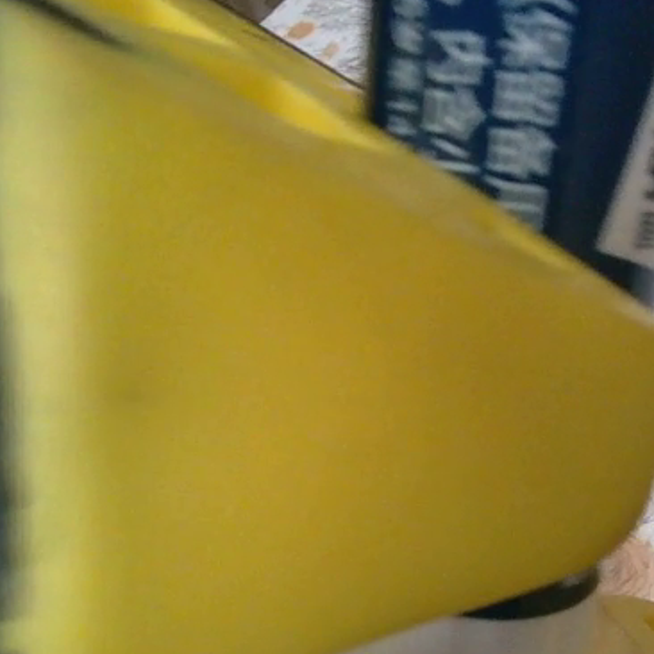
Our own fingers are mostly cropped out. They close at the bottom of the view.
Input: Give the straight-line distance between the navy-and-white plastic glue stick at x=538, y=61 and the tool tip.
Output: 7.6 cm
